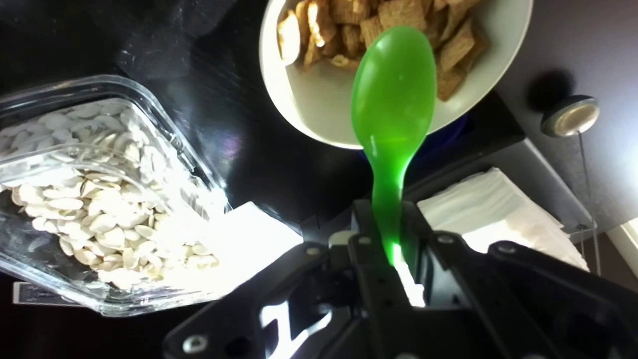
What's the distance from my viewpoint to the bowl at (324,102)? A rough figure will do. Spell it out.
One hundred ninety-four millimetres
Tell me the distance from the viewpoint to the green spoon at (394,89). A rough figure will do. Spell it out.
One hundred thirty-seven millimetres
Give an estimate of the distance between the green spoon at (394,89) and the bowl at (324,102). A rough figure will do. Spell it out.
Sixty-three millimetres
